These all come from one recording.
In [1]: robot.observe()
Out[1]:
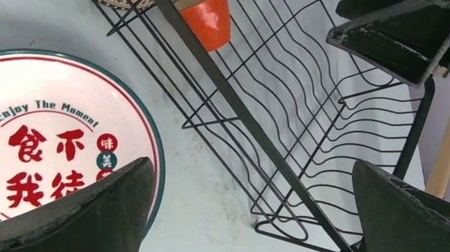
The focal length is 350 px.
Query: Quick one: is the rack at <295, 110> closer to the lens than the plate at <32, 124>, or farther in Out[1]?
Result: Farther
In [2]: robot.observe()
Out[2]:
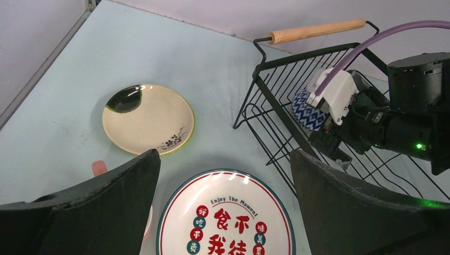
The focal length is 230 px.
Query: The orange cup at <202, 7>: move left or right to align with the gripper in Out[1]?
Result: Right
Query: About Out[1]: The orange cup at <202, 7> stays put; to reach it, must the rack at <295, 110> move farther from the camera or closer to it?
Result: Closer
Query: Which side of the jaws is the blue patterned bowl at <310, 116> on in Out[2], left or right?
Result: Right
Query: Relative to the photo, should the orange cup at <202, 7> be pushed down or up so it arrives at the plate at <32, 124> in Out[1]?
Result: Down
